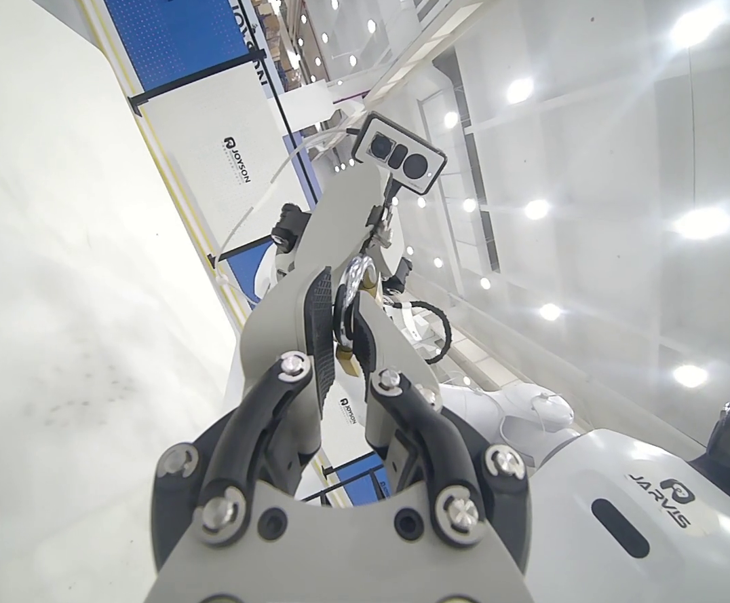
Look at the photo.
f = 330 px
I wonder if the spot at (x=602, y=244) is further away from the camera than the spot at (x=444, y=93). no
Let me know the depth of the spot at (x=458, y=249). approximately 6.15 m
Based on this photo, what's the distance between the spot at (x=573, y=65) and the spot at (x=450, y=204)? approximately 2.75 m
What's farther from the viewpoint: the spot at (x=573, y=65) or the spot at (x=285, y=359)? the spot at (x=573, y=65)
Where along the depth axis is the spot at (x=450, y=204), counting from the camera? approximately 5.89 m
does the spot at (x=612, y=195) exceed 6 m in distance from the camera no
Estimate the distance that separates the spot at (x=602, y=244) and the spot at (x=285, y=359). approximately 4.79 m
